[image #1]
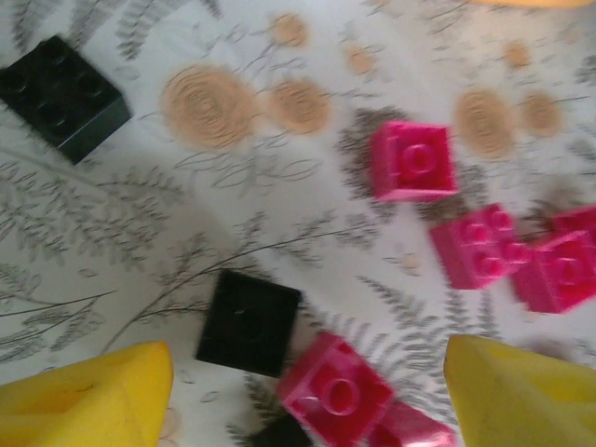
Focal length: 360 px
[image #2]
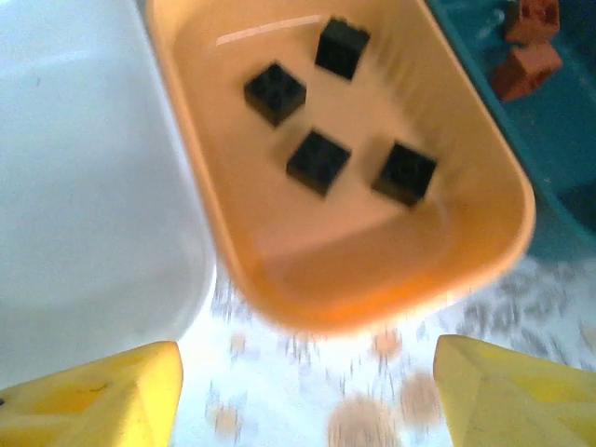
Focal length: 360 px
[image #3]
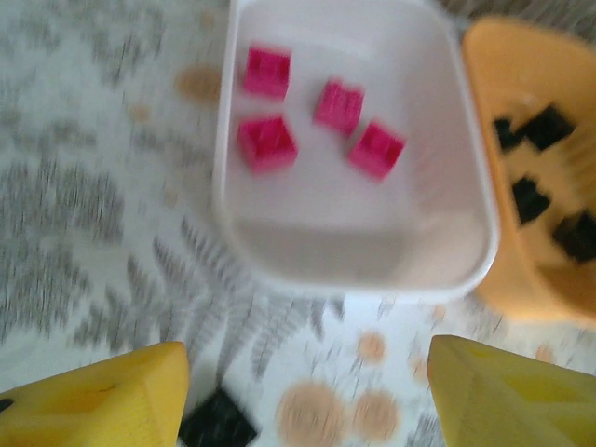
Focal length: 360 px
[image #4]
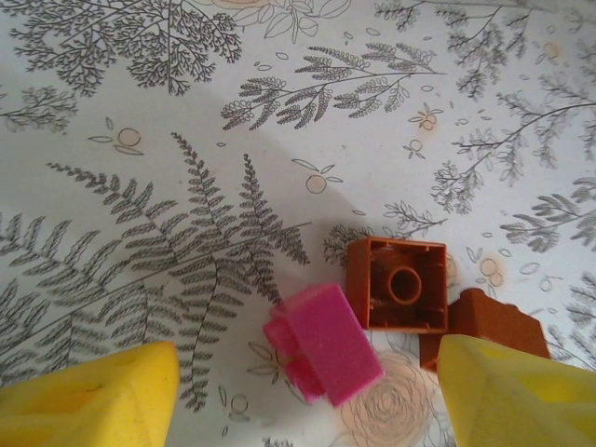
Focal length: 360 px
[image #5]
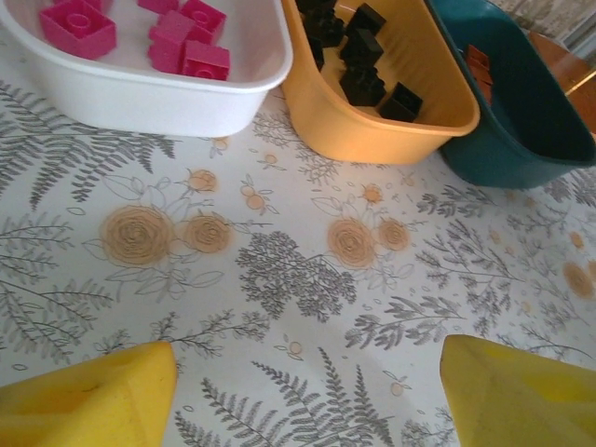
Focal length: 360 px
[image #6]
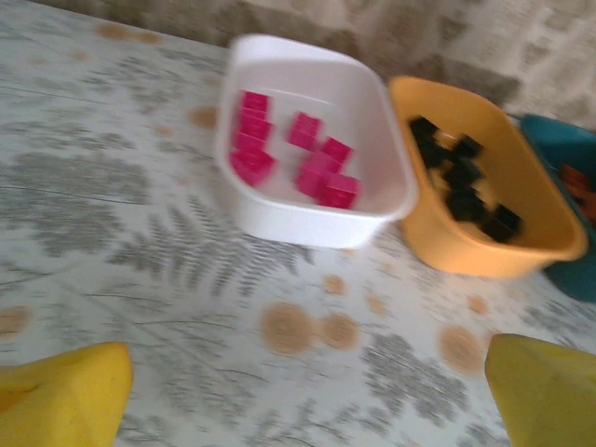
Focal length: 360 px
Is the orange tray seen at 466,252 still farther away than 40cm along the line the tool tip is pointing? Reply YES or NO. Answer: NO
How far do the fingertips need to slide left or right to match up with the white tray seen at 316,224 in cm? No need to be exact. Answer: Right by 1cm
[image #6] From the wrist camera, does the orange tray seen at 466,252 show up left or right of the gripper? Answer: Right
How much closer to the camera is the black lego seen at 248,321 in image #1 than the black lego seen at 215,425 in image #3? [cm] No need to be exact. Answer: 5cm
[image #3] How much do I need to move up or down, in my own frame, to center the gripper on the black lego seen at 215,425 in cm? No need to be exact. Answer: Down by 9cm
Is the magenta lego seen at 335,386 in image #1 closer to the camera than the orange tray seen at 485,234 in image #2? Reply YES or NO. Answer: YES
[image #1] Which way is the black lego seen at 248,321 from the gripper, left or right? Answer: Left
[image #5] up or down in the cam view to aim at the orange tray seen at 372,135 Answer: Up
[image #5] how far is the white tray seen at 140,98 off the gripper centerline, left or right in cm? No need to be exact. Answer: Left by 9cm
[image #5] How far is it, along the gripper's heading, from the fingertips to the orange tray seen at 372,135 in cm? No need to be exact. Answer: 20cm
